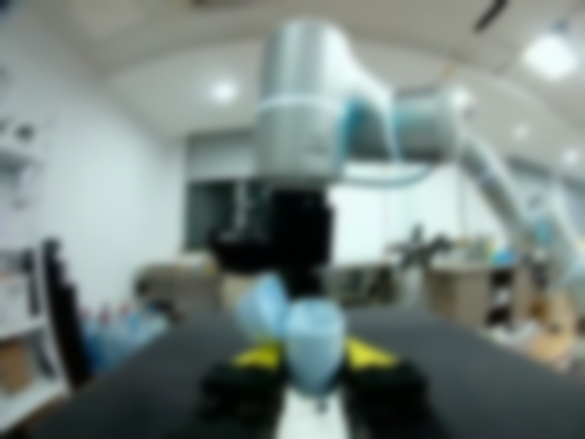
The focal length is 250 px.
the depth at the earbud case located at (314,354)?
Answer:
I'd say 0.1 m.
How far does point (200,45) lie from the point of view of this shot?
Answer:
It's roughly 1.5 m from the lens.
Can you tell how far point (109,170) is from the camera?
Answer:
Somewhere near 1.9 m.
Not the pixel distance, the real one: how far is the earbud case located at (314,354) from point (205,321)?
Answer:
Looks like 0.6 m.
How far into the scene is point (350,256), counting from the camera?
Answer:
Roughly 2.8 m.
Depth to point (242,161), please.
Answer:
It's about 3.1 m away.
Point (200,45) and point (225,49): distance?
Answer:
Roughly 0.2 m in a straight line.
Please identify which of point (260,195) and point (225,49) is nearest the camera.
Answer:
That's point (225,49).
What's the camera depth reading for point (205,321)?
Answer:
The depth is 0.6 m.
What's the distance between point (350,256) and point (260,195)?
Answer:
1.3 m
